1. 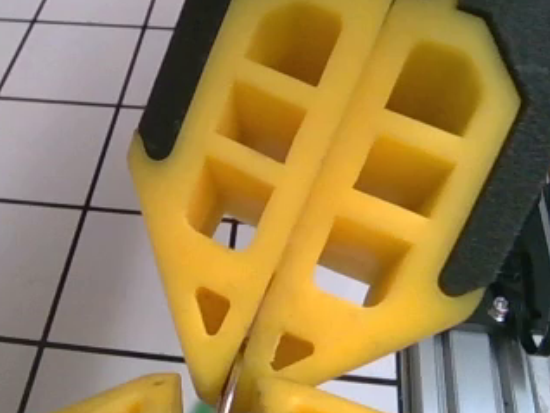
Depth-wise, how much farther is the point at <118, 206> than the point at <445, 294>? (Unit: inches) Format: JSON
{"result_in": 14.0}
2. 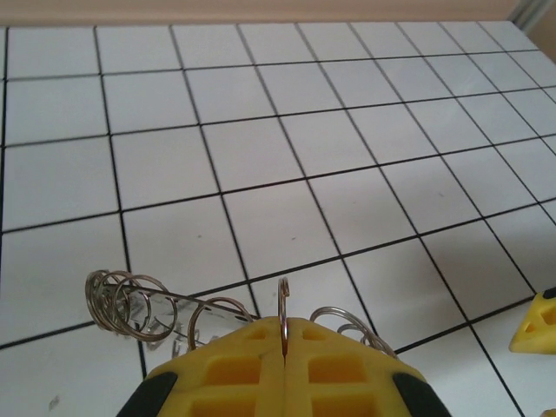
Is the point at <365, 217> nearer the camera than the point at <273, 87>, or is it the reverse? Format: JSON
{"result": "point at <365, 217>"}
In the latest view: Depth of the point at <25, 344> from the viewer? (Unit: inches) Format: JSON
{"result_in": 10.2}
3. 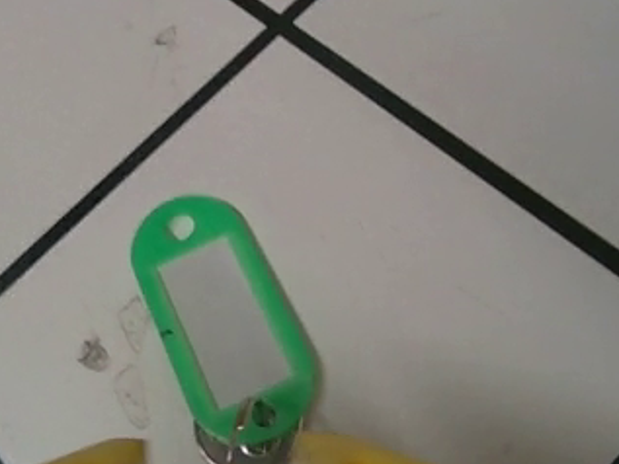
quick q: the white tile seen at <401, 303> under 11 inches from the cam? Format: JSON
{"result": true}
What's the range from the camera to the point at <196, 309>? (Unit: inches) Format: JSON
{"result_in": 5.5}
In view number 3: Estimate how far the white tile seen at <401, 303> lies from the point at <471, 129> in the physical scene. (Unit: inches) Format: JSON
{"result_in": 1.4}
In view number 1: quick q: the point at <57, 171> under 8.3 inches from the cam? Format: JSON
{"result": false}
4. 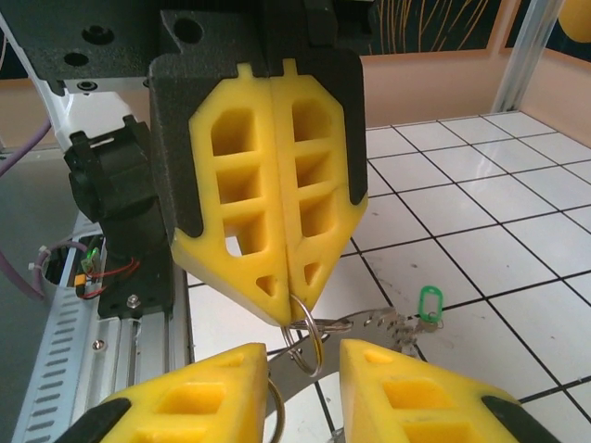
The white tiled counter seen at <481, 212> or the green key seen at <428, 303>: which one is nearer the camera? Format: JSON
{"result": "green key"}
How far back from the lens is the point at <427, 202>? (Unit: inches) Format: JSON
{"result_in": 20.2}
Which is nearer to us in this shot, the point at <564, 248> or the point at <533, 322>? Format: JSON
{"result": "point at <533, 322>"}
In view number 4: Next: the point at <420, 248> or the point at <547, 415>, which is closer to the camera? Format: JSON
{"result": "point at <547, 415>"}
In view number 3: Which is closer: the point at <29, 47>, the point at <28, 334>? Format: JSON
{"result": "point at <28, 334>"}
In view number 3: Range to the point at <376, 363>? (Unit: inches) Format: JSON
{"result_in": 5.2}
